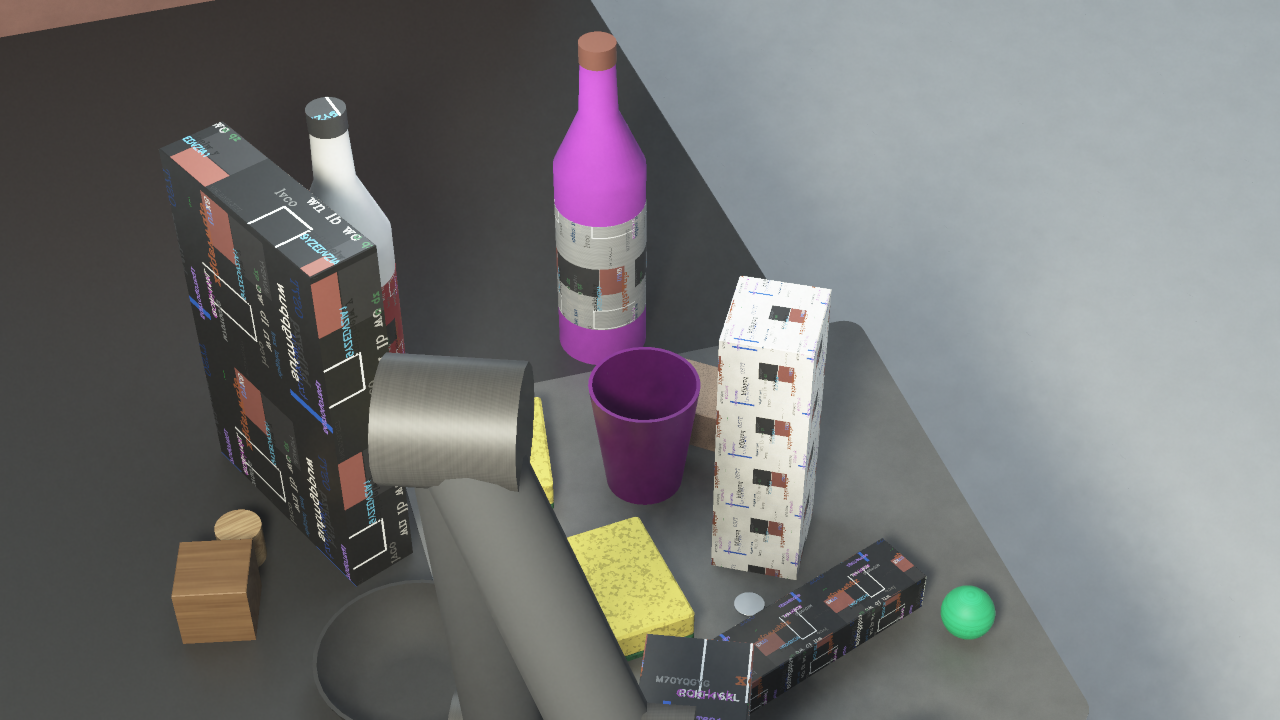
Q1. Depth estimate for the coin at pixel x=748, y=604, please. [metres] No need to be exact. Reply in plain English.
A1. Its depth is about 1.4 m.

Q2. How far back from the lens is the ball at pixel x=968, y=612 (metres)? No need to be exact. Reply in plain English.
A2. Close to 1.4 m.

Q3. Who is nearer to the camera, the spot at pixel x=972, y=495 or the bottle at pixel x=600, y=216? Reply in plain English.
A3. The bottle at pixel x=600, y=216.

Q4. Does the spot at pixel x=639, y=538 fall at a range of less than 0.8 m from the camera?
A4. No.

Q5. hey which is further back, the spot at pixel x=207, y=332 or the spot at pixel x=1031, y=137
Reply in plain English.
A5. That would be the spot at pixel x=1031, y=137.

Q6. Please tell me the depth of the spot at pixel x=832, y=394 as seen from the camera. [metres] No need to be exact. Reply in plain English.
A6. It's 1.6 m away.

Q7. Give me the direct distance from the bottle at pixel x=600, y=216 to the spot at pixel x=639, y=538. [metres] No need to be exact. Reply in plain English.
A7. About 0.3 m.

